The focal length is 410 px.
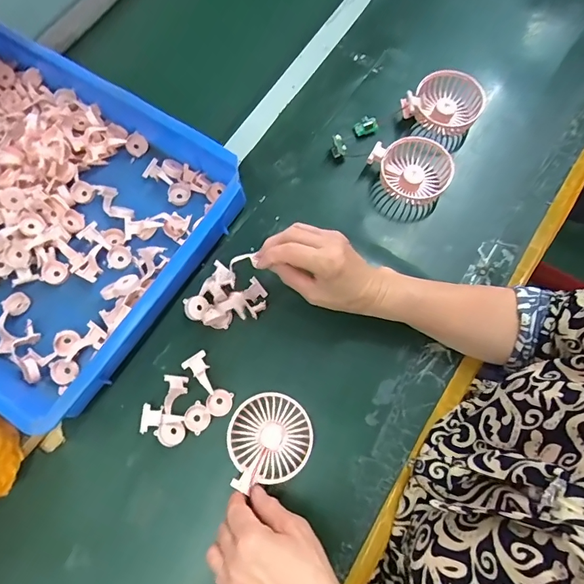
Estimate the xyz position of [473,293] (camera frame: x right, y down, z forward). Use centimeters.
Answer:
(19.7, 0.2, 44.7)

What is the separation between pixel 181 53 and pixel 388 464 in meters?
1.535

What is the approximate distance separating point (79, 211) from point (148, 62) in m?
1.247

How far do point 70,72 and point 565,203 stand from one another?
26.97 inches

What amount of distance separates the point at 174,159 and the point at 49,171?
0.158 meters

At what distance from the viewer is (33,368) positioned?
0.463 m

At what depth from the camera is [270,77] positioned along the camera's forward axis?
1488 millimetres

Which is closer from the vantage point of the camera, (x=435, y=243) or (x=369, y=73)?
(x=435, y=243)

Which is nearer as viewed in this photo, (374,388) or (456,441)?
(456,441)

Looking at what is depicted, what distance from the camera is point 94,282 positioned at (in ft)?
1.670

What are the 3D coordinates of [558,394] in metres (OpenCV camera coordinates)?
(0.206, 0.079, 0.317)

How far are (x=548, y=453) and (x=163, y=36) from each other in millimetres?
1621

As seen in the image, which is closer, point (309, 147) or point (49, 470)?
point (49, 470)

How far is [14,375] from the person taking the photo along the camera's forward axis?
18.78 inches

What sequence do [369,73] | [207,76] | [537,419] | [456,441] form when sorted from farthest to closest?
[207,76]
[369,73]
[456,441]
[537,419]

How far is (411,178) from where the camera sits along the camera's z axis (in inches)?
20.74

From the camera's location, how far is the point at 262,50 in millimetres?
1345

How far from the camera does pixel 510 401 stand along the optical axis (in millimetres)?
360

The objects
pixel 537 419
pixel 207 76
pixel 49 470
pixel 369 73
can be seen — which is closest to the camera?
pixel 537 419

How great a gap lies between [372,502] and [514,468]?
198 millimetres

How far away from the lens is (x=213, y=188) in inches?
21.03

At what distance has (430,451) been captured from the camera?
41.8cm

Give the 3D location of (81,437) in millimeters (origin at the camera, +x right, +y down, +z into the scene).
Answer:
(-242, 167, 473)
